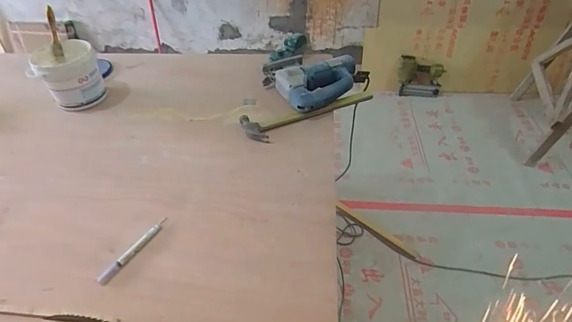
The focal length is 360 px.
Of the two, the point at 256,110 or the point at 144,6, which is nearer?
the point at 256,110

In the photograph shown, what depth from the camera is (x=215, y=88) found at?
3.437ft

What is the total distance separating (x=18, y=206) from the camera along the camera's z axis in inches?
29.73

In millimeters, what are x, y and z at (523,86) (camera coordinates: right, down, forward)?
(1486, -464, 2236)

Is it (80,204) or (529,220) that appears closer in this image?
(80,204)

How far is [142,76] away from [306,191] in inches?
26.21

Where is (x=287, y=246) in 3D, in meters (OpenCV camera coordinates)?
(0.003, 0.158, 0.662)

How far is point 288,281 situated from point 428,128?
178.3cm

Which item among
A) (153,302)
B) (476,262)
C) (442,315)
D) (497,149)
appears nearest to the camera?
(153,302)

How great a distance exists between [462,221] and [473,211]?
98 mm

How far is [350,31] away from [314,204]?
198.2 centimetres

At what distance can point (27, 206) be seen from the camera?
0.758m

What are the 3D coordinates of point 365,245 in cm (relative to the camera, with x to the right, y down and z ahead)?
(33.9, 36.3, 153.2)

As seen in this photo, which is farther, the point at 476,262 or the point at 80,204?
the point at 476,262

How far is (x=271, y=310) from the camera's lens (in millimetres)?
584

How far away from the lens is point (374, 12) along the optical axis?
2320 mm

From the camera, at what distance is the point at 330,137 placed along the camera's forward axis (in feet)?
2.857

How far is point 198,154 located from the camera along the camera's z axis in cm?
85.9

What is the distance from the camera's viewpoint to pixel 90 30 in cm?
217.8

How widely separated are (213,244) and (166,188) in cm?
19.6

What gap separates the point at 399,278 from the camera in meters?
1.419

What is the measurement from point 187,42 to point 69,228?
73.08 inches

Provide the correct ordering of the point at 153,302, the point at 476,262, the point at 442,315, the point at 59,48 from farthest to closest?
the point at 476,262 > the point at 442,315 > the point at 59,48 > the point at 153,302
